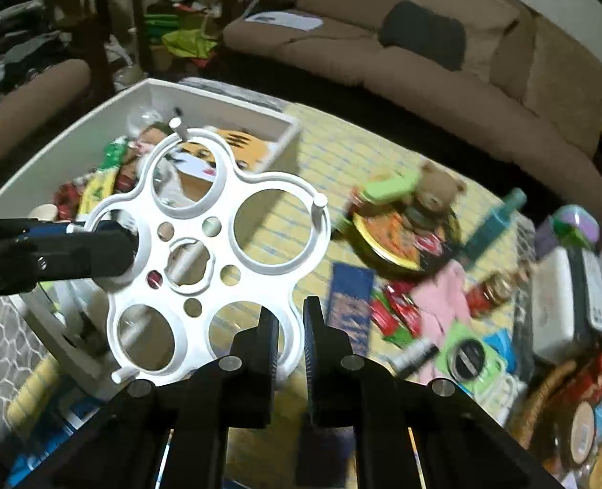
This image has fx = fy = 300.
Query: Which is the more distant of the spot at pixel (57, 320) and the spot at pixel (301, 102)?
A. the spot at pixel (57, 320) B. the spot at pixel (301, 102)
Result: B
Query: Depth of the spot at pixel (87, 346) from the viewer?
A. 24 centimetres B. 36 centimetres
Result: A
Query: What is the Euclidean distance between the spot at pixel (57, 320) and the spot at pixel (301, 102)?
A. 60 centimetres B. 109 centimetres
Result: B
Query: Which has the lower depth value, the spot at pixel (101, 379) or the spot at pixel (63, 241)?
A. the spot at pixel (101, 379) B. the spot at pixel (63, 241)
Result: B
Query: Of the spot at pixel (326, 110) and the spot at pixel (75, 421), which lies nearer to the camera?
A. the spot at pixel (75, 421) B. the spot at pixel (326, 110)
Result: A
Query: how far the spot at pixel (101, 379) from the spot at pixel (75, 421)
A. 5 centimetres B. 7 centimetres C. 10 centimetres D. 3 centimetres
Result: B
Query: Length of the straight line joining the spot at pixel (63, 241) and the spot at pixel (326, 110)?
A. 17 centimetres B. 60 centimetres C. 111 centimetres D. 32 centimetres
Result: C
